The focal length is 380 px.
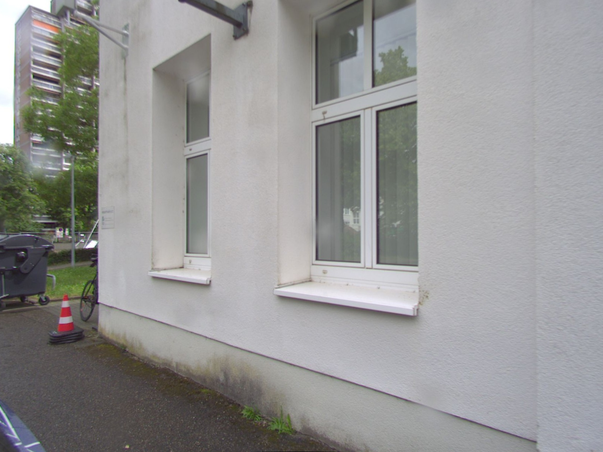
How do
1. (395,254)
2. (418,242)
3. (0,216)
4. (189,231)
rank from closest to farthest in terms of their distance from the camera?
(418,242)
(395,254)
(189,231)
(0,216)

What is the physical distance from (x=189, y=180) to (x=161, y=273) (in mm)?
1100

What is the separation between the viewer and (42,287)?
7.61m

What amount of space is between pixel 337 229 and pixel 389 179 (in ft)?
2.04

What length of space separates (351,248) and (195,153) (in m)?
2.17

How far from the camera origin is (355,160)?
11.4 ft

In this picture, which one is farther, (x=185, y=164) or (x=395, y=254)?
(x=185, y=164)

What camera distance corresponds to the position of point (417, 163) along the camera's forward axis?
3031 millimetres

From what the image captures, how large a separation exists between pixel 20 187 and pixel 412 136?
187ft

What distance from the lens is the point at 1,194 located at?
47.0 m

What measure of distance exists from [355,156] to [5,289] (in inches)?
289

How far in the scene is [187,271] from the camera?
441 centimetres

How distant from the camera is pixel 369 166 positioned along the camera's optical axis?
2781 millimetres

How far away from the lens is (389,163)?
10.7 ft

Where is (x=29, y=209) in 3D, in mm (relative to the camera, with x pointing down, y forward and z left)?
(-1981, 45215, 32716)

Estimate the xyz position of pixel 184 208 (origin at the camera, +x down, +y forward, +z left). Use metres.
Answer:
(-0.21, 4.47, 1.39)

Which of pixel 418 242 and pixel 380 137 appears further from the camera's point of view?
pixel 380 137

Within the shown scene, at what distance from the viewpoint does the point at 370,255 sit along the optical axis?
2784 mm

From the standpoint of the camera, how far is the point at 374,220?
277 centimetres

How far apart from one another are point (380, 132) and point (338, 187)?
812 millimetres

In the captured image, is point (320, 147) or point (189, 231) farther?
point (189, 231)

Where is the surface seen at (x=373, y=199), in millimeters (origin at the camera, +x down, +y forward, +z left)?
(-198, 2900, -560)

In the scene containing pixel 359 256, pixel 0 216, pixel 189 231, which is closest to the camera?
pixel 359 256
